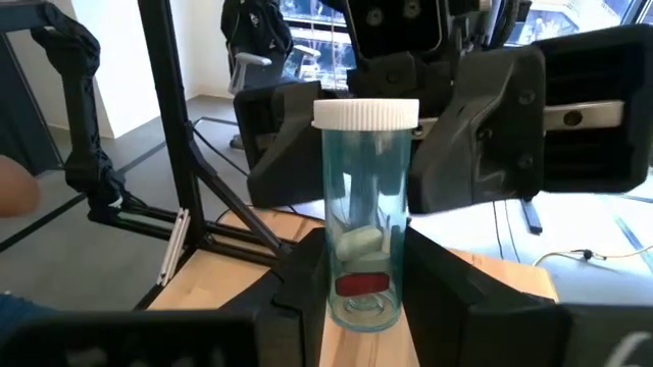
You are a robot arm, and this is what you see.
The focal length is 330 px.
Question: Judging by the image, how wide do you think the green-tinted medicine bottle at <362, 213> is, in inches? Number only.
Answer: 0.9

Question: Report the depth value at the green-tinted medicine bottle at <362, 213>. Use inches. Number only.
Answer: 3.3

